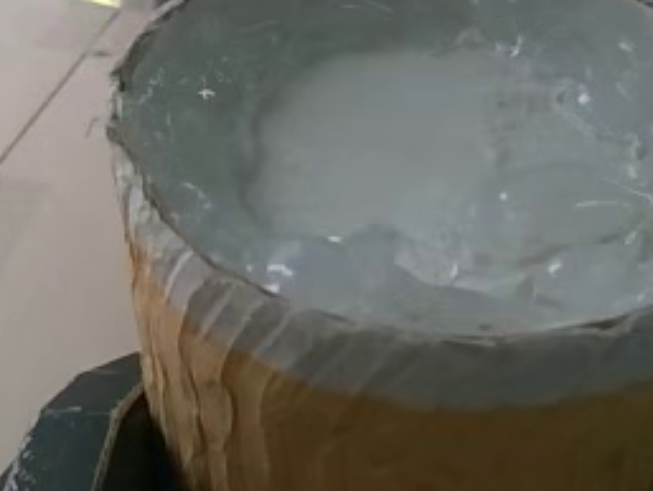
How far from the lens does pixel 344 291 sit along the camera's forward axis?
6.4 centimetres

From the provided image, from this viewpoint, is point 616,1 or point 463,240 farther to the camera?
point 616,1

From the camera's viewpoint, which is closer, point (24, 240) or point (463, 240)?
point (463, 240)

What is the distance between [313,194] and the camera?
0.244 ft

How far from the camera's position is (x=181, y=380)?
0.232 feet

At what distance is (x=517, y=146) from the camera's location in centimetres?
8.1

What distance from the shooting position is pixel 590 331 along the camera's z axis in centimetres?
6.3

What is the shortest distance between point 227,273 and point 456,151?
0.03m

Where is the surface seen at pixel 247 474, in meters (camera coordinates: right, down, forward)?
(-0.005, 0.016, 0.069)

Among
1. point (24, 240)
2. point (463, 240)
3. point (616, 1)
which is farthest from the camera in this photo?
point (24, 240)

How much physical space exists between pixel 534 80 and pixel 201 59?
0.093ft

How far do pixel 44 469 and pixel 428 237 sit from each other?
0.105ft

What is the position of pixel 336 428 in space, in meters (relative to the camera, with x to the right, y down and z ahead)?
(0.001, 0.012, 0.064)

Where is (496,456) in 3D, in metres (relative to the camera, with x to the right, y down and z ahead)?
(0.011, 0.014, 0.065)

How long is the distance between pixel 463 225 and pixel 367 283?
0.01 m

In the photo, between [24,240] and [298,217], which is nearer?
[298,217]

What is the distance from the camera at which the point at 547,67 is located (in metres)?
0.09

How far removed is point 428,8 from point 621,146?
0.076ft

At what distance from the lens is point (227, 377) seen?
6.7 cm

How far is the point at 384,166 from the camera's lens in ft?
0.26

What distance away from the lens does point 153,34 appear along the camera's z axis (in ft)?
0.28

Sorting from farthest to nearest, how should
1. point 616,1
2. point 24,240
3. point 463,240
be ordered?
point 24,240 → point 616,1 → point 463,240

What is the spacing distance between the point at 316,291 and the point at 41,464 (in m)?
0.03
